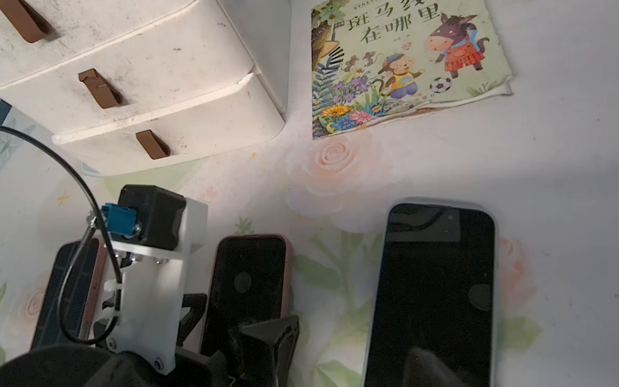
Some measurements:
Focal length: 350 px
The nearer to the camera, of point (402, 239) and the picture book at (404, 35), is point (402, 239).
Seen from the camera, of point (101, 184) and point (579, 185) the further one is point (101, 184).
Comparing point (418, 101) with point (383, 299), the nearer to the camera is point (383, 299).
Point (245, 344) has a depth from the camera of 0.195 meters.
